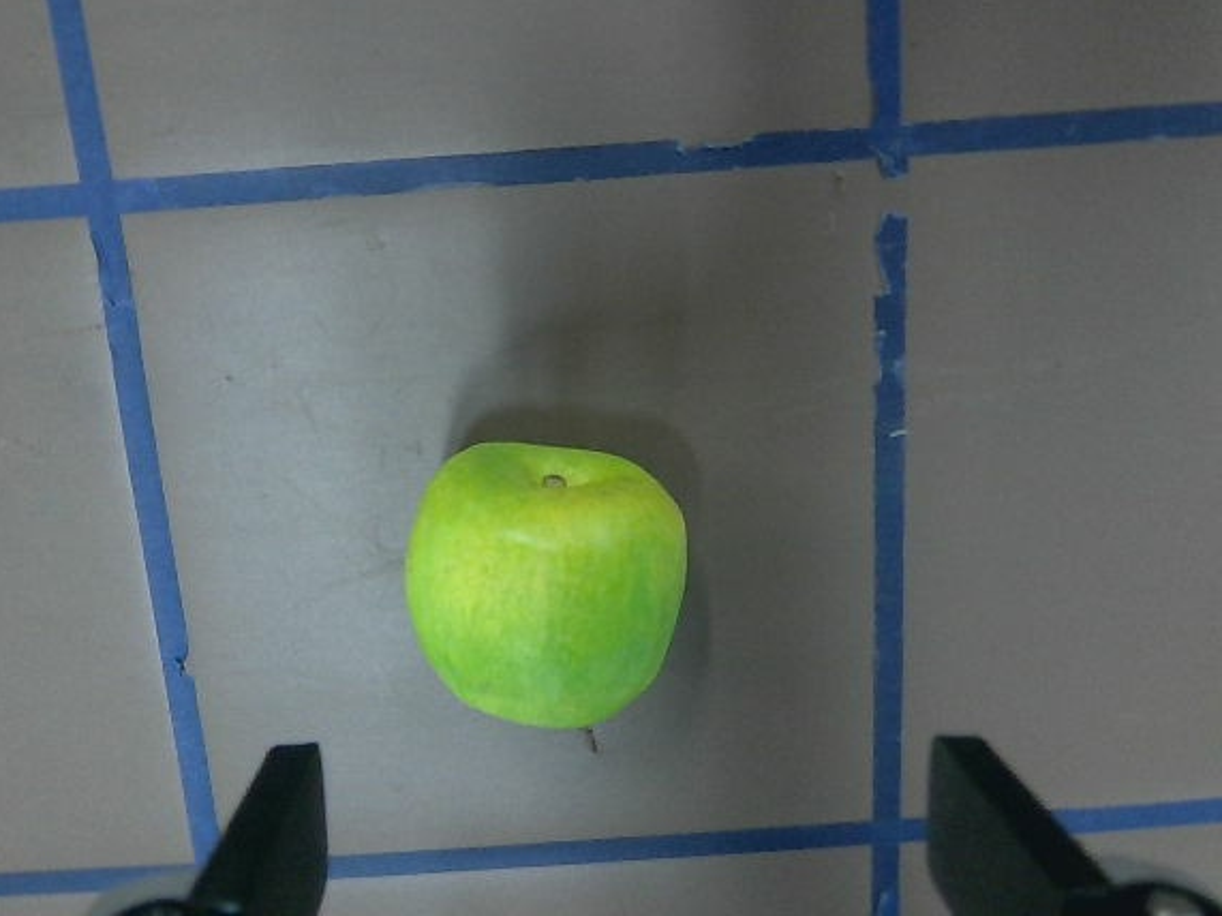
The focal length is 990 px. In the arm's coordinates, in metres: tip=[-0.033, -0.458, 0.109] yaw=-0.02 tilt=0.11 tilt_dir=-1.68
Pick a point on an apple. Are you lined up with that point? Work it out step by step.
Apple: at (544, 578)
Where the gripper would land: (596, 556)
Offset right in the picture ≈ -0.013 m
Offset up in the picture ≈ -0.005 m
Picture right, in the arm's axes = (cos(yaw), sin(yaw)) = (cos(-0.02), sin(-0.02)) = (1.000, -0.020)
Picture up, in the arm's axes = (-sin(yaw), cos(yaw)) = (0.020, 1.000)
Move = offset right * picture right + offset up * picture up = -0.013 * (1.000, -0.020) + (-0.005) * (0.020, 1.000) = (-0.013, -0.005) m
Goal = tip + move = (-0.033, -0.458) + (-0.013, -0.005) = (-0.046, -0.463) m
Length of the move = sqrt((-0.013)^2 + (-0.005)^2) = 0.014 m
Lined up (within 0.02 m)? 0.014 < 0.02, so yes
